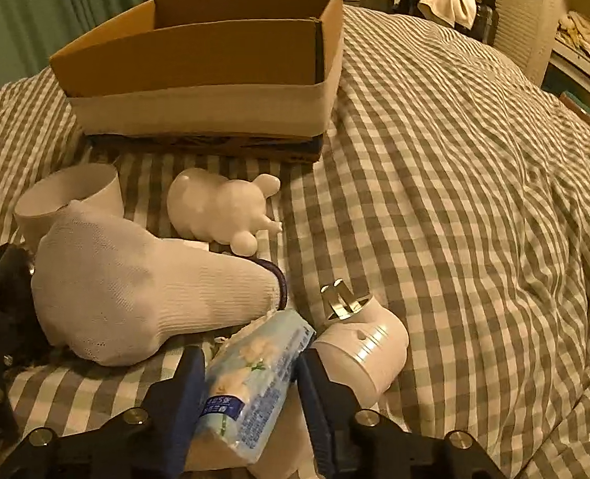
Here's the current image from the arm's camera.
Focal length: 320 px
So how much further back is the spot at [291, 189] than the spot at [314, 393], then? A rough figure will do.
147mm.
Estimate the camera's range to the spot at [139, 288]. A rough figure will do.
123mm.
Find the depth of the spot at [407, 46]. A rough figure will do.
442mm.
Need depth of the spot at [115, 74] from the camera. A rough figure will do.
183mm.
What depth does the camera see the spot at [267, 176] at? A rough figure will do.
206mm.
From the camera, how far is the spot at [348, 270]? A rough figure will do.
192mm.
